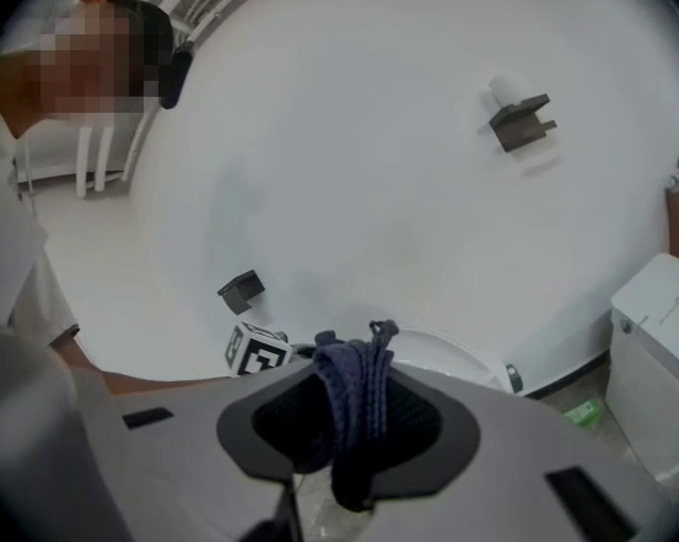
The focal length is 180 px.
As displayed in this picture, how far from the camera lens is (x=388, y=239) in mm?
533

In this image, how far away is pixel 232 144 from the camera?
0.620 m

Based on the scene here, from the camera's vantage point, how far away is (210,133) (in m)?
0.643

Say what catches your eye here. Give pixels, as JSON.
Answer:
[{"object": "bunched dark blue cloth", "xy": [356, 405]}]

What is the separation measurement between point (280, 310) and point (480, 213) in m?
0.796

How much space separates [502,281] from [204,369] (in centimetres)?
204.3

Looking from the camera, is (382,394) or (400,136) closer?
(382,394)

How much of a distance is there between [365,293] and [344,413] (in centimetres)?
53.5

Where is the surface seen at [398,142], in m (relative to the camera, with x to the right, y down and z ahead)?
(0.161, -0.361, 0.444)

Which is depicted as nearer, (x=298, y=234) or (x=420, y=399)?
(x=420, y=399)

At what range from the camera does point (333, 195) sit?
0.552 m

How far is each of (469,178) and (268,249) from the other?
2.327 feet

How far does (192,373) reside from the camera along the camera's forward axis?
1458mm

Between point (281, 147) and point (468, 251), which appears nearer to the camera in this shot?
point (468, 251)

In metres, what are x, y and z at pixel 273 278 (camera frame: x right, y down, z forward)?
(-0.266, 0.032, 0.727)

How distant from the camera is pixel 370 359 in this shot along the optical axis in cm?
8.9

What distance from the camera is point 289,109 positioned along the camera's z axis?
512mm

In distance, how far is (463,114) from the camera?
1.163ft
